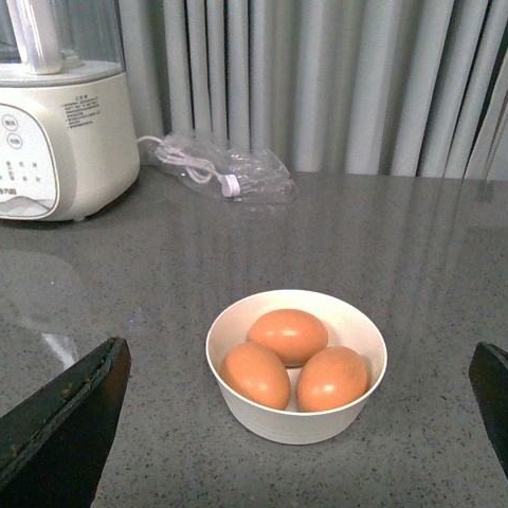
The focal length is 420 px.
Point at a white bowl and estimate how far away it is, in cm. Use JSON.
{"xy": [350, 328], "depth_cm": 31.0}
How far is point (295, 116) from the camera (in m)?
0.703
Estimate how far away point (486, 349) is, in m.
0.096
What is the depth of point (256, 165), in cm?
62.9
